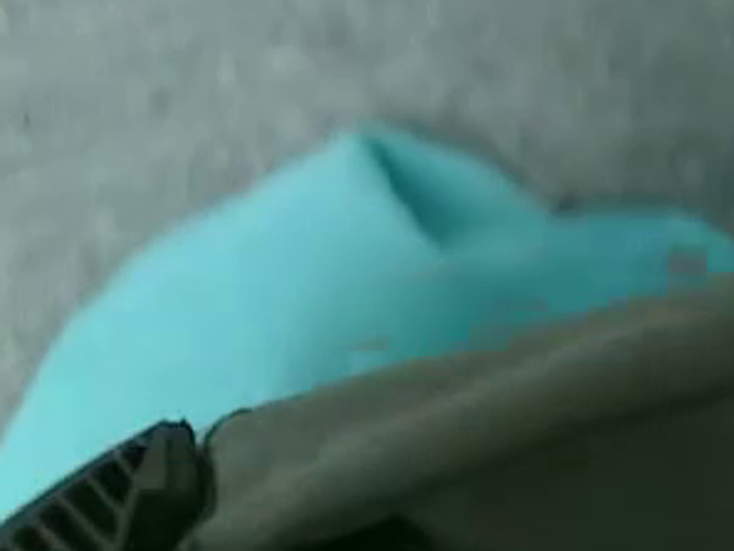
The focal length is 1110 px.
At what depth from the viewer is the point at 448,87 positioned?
11.23 inches

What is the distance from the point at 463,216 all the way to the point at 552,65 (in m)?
0.08

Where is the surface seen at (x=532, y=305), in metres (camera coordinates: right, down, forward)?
(0.029, 0.005, 0.200)

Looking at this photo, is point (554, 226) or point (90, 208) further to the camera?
point (90, 208)

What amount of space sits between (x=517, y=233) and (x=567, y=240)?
1.1 cm

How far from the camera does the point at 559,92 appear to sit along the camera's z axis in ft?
0.93

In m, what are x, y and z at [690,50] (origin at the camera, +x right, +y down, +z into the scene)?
(0.079, -0.055, 0.283)

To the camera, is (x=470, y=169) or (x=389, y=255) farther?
(x=470, y=169)

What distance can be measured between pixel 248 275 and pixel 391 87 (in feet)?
0.31

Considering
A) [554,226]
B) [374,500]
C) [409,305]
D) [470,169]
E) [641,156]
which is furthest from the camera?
[641,156]

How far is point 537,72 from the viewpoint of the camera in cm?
28.4

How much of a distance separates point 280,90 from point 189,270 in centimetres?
8.6

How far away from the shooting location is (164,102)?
11.48 inches

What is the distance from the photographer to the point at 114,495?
0.386 ft

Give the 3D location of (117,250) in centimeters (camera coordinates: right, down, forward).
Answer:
(-6.3, -0.6, 27.7)

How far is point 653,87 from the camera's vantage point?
28.0cm

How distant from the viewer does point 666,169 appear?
0.894 ft

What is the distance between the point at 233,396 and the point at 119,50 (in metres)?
0.14

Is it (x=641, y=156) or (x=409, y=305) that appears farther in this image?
(x=641, y=156)

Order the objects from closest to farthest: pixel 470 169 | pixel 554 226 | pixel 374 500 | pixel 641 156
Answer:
pixel 374 500 → pixel 554 226 → pixel 470 169 → pixel 641 156

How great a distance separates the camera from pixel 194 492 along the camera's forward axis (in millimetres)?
121

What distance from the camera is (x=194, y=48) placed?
29.6 cm

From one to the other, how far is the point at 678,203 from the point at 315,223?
0.10 meters
